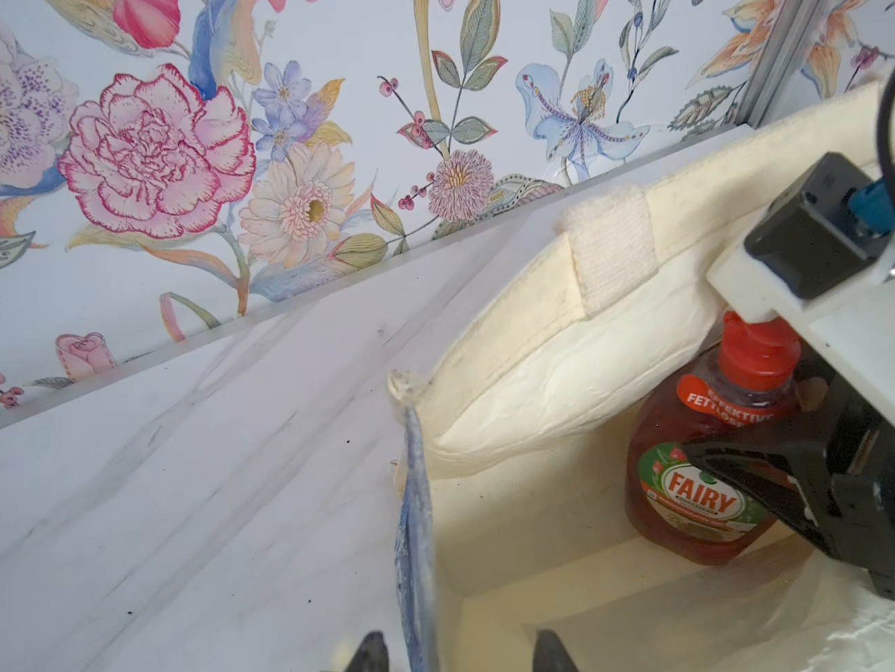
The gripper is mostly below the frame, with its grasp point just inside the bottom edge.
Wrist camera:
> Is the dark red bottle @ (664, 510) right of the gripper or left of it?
From the hand's current position, the dark red bottle @ (664, 510) is to the right.
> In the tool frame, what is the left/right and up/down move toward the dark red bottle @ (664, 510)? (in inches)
To center the dark red bottle @ (664, 510) on the tool axis, the gripper moves 4.9 inches right and 3.9 inches down.
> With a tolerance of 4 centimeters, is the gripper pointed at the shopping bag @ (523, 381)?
yes
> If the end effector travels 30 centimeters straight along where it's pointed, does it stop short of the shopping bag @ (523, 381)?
no
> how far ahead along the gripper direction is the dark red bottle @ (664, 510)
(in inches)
Ignoring sideways offset, the dark red bottle @ (664, 510) is ahead of the fingertips along the tool axis by 6.4 inches.
